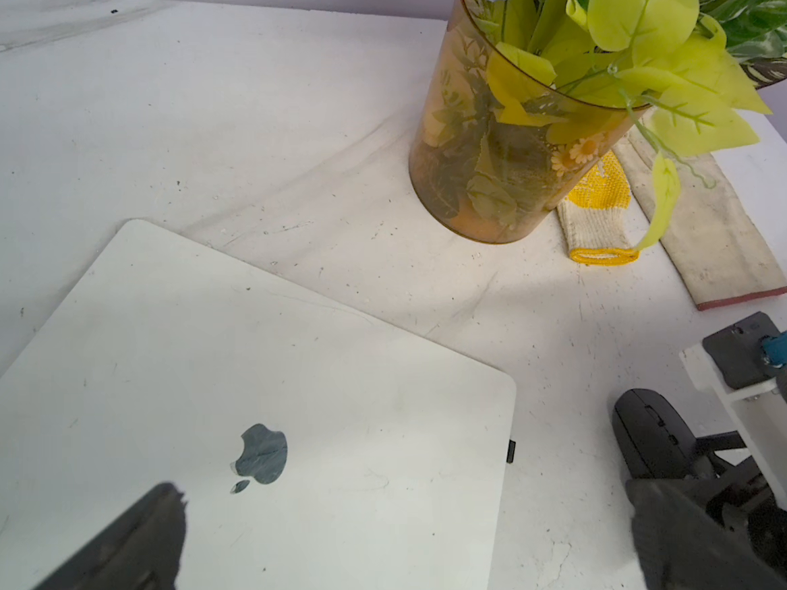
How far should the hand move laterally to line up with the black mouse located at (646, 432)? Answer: Right 6.7 inches
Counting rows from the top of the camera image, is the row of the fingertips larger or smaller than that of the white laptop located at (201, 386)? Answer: Larger
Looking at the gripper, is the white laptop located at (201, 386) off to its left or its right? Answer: Left
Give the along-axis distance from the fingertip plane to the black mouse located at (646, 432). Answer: 7.2 inches
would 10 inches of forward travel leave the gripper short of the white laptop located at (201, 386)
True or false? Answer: False
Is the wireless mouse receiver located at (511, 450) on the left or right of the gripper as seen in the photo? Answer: Right
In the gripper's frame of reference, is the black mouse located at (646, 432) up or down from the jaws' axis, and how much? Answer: Down 7.0 inches
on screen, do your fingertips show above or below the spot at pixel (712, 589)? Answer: Above
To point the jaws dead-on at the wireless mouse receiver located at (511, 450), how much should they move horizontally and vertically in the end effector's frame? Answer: Right 2.6 inches; down 6.8 inches
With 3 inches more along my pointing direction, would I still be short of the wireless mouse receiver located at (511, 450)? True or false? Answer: True
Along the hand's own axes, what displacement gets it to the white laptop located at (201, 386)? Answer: Left 5.3 inches; down 4.4 inches; forward 6.2 inches
